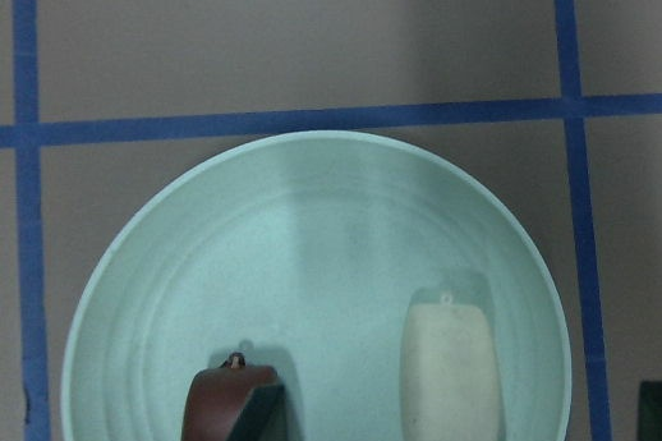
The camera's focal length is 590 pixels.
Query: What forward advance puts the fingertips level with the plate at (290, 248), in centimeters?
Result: About 10.0 centimeters, forward only.
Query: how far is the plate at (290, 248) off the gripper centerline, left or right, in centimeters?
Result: Best guess: 6.5 centimeters left.
